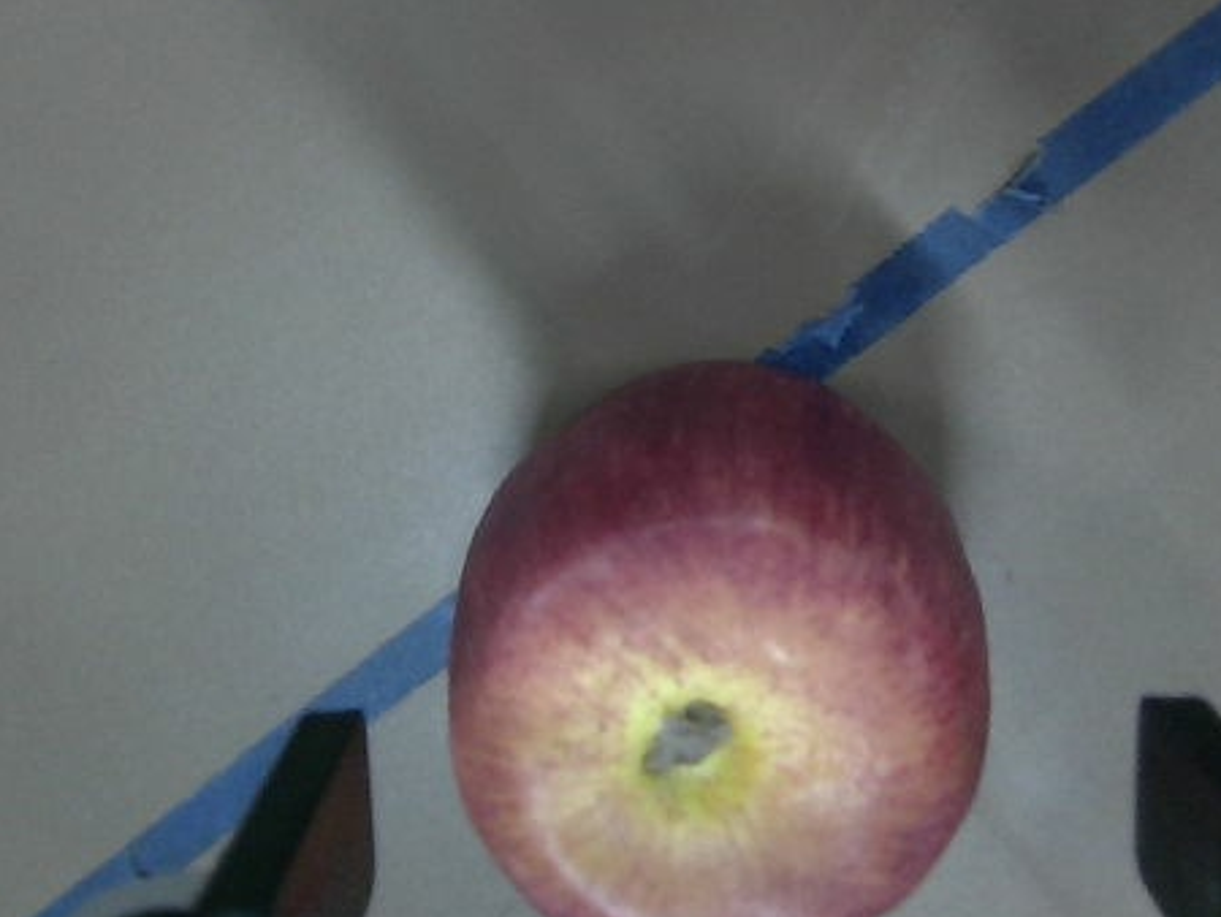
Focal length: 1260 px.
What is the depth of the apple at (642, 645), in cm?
16.2
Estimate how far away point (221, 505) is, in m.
0.216
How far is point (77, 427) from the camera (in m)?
0.214
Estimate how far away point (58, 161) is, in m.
0.203
